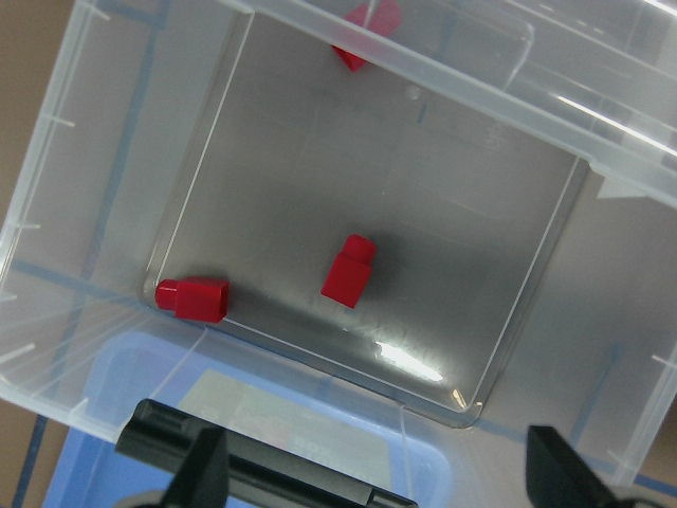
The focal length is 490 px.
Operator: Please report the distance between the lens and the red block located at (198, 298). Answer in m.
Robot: 0.41 m.
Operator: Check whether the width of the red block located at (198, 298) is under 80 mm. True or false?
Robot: true
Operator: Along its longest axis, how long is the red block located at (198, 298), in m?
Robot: I make the red block located at (198, 298) about 0.06 m.
